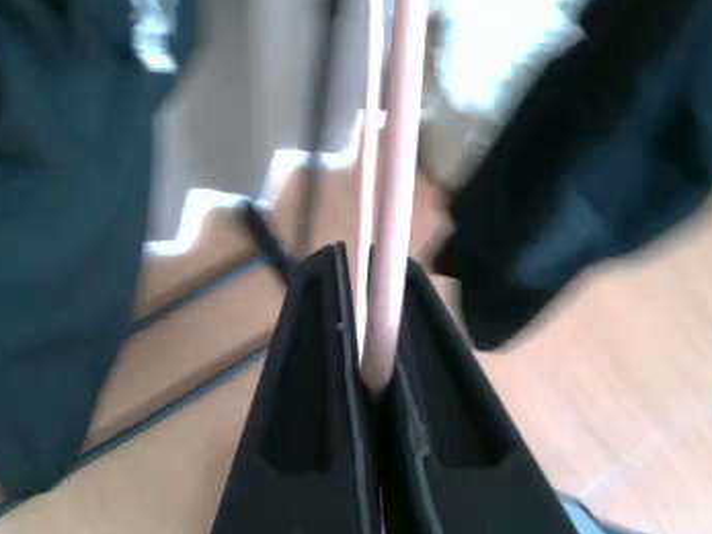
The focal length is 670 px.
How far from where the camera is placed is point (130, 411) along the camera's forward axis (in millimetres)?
1175

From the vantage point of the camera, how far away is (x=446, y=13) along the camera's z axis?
4.125ft

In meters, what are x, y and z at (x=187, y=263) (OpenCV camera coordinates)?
(-0.329, -0.007, 1.294)

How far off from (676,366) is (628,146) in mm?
1057

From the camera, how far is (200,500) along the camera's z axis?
1.139 m

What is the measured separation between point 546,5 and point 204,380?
0.964m

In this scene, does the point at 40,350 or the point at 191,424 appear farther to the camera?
the point at 191,424

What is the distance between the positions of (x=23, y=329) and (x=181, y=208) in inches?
36.52

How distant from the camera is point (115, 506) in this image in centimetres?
111.6

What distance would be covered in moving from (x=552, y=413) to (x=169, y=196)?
32.17 inches

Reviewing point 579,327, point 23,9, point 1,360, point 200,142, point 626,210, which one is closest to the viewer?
point 23,9

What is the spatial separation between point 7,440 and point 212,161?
0.811 m

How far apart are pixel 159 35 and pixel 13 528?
951 millimetres

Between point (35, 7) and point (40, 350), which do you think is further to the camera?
point (40, 350)

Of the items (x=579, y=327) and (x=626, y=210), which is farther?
(x=579, y=327)

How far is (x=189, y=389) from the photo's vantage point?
1203mm

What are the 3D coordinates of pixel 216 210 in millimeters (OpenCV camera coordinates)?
(-281, -113, 1339)

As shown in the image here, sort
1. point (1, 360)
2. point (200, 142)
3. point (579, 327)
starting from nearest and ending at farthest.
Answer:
point (1, 360) → point (200, 142) → point (579, 327)

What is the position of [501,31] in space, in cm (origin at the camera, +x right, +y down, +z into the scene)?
(28.9, -47.2, 139.9)

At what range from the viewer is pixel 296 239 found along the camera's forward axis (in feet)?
4.367

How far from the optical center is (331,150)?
1.404 metres

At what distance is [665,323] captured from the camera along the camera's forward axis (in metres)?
1.378

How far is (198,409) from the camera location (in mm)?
1195
